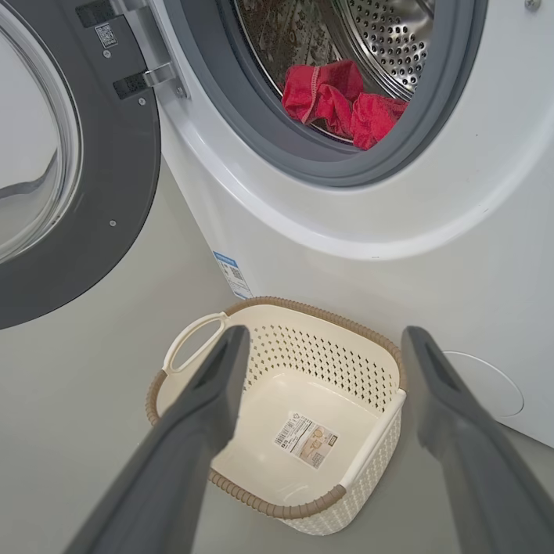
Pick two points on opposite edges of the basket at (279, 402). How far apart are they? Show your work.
Real size ≈ 22.4 cm
Opposite edges: (233, 496), (325, 312)
Size in the image = √((325 − 233)² + (496 − 312)²) = 206 px
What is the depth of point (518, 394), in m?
0.389
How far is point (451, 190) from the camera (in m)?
0.310
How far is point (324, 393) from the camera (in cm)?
54.1
